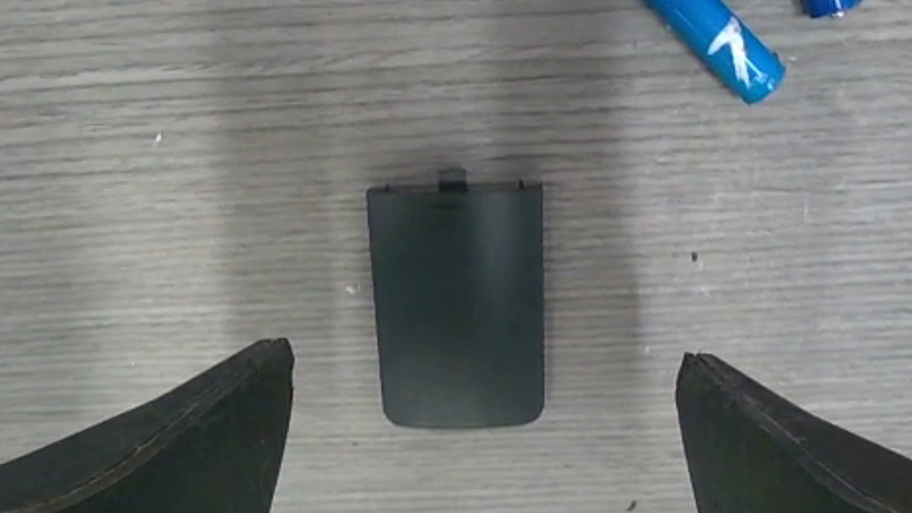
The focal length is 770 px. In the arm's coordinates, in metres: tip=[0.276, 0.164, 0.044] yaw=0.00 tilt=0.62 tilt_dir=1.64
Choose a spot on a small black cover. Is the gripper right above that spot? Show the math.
Small black cover: pixel (456, 305)
Where the gripper would land: (489, 326)
Gap right in the image ≈ -0.007 m
Gap up in the image ≈ 0.006 m
Image right, in the arm's axes = (cos(yaw), sin(yaw)) = (cos(0.00), sin(0.00)) = (1.000, 0.000)
Image up, in the arm's axes = (-sin(yaw), cos(yaw)) = (0.000, 1.000)
Move = gap right × image right + gap up × image up = -0.007 × (1.000, 0.000) + 0.006 × (0.000, 1.000) = (-0.007, 0.006) m
Goal = tip + move = (0.276, 0.164) + (-0.007, 0.006) = (0.269, 0.170) m
Length of the move = √((-0.007)² + 0.006²) = 0.009 m
Lined up (within 0.02 m)? 0.009 < 0.02, so yes
